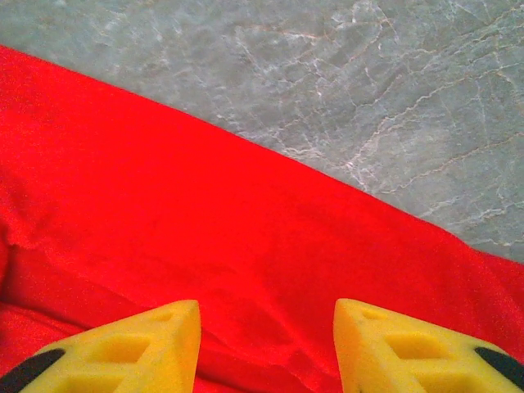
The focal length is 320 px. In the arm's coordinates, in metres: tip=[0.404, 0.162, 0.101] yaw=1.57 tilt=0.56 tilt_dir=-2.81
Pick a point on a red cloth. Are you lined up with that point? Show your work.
Red cloth: at (137, 208)
Going straight down, the gripper lands at: (295, 270)
Error right in the picture ≈ -0.088 m
Error up in the picture ≈ 0.033 m
Picture right, in the arm's axes = (cos(yaw), sin(yaw)) = (cos(1.57), sin(1.57)) = (0.001, 1.000)
Picture up, in the arm's axes = (-sin(yaw), cos(yaw)) = (-1.000, 0.001)
Move = error right × picture right + error up × picture up = -0.088 × (0.001, 1.000) + 0.033 × (-1.000, 0.001) = (-0.033, -0.088) m
Target = tip + move = (0.404, 0.162) + (-0.033, -0.088) = (0.371, 0.074) m
Length of the move = √((-0.033)² + (-0.088)²) = 0.094 m
Lined up (within 0.02 m)? 0.094 ≥ 0.02, so no
